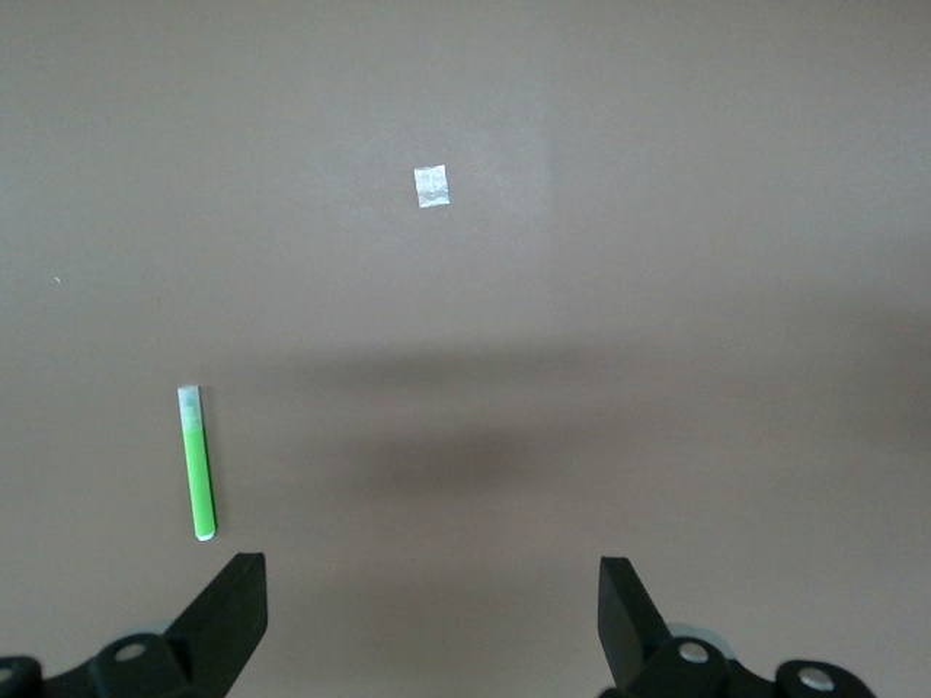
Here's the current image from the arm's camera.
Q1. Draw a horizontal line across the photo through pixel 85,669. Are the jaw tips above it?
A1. Yes

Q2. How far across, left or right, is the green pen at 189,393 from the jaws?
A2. Left 219 mm

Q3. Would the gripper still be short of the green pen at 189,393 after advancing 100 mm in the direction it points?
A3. Yes

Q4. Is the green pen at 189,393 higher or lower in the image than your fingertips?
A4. Higher

